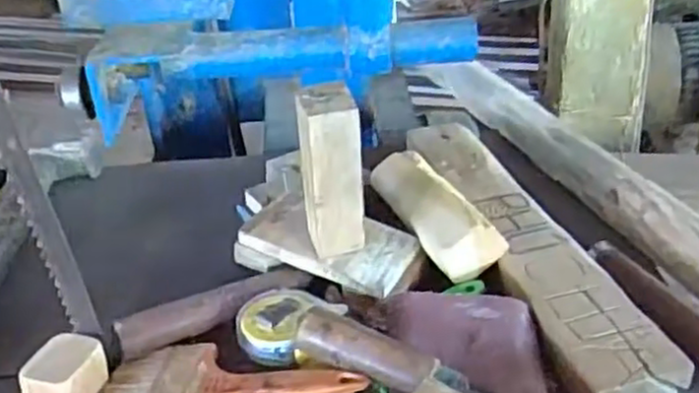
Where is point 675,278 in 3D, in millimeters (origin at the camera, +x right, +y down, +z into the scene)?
(273, 68, 601)

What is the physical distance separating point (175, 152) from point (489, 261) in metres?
0.62

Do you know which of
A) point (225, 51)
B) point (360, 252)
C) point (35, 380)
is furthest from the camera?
point (360, 252)

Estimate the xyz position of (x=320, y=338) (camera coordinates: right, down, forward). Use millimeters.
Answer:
(-19, 96, 503)

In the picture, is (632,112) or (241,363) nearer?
(241,363)

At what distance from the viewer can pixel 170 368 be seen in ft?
1.75

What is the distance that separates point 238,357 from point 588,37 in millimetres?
954

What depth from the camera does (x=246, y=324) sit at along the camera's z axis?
21.91 inches

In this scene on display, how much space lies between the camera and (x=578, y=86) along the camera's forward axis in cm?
132.3

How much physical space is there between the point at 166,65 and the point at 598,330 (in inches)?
13.12

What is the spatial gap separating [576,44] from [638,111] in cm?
17.2

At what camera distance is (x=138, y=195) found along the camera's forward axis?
77.4cm

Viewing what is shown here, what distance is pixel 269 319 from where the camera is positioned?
556 millimetres

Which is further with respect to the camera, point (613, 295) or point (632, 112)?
point (632, 112)

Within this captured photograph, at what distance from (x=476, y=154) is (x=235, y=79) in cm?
44.8

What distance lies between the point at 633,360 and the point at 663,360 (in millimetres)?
19

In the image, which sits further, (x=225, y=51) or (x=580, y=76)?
(x=580, y=76)

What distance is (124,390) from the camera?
0.53 metres

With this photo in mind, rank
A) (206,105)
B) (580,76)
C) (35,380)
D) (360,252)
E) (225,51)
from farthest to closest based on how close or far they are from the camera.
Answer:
1. (580,76)
2. (206,105)
3. (360,252)
4. (35,380)
5. (225,51)

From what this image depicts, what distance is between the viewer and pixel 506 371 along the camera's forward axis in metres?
0.50

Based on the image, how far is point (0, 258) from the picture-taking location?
0.64 metres

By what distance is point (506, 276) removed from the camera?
1.884 ft

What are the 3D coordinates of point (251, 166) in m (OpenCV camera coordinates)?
(-0.101, -0.030, 0.784)
